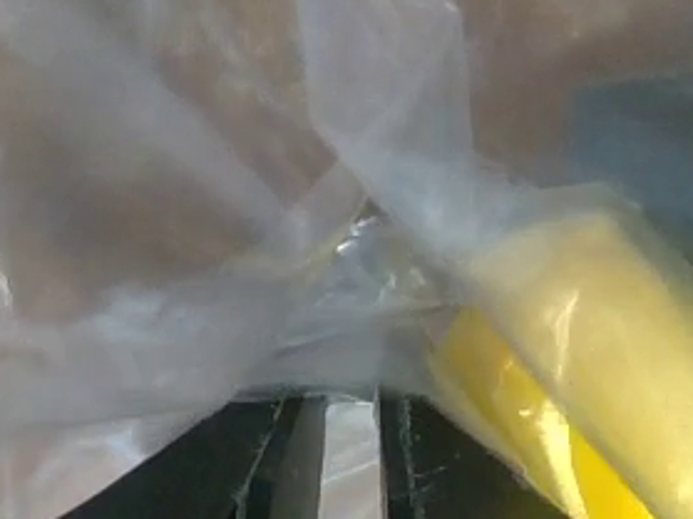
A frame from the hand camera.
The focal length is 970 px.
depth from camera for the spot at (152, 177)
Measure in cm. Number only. 12.7
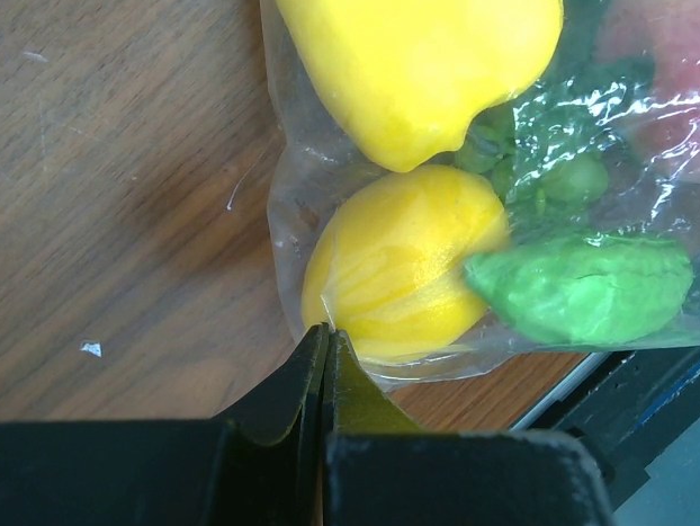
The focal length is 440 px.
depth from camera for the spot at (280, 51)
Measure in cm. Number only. 16.1
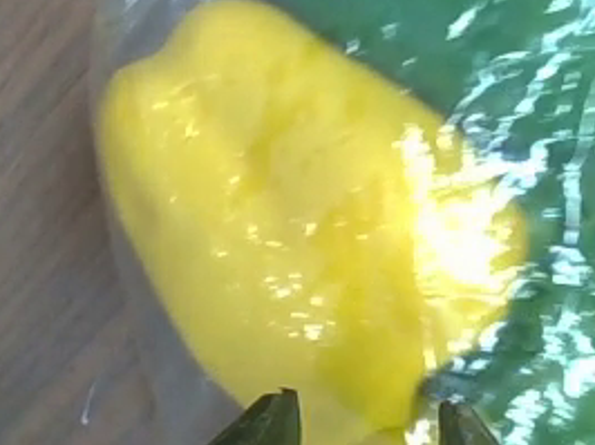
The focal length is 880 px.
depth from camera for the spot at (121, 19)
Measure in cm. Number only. 21.5
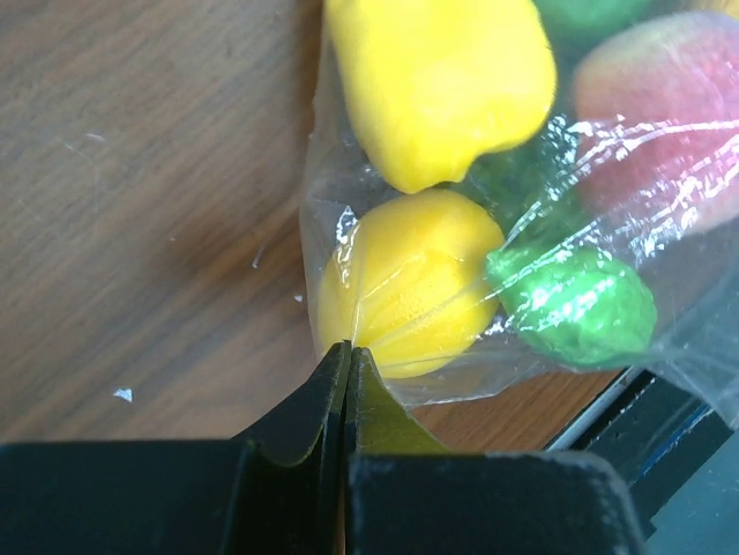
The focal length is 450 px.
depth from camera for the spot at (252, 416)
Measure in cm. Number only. 22.3
